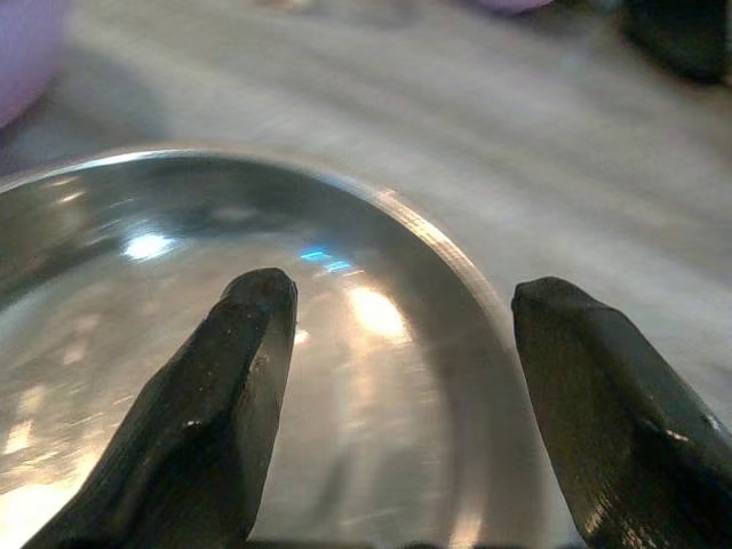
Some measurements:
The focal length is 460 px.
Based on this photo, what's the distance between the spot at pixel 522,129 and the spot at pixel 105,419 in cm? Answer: The distance of the spot at pixel 522,129 from the spot at pixel 105,419 is about 23.3 cm.
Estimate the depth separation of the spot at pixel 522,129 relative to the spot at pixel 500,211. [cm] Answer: The spot at pixel 522,129 sits deeper in the scene than the spot at pixel 500,211, by 5.1 cm.
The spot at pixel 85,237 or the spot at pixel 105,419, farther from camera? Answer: Measured from the camera, the farther of the spot at pixel 85,237 and the spot at pixel 105,419 is the spot at pixel 85,237.
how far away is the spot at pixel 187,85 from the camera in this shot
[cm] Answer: Measured from the camera, the spot at pixel 187,85 is 20.7 cm away.
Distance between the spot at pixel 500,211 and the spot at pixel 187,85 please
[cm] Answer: From the spot at pixel 500,211 to the spot at pixel 187,85 it is 15.0 cm.
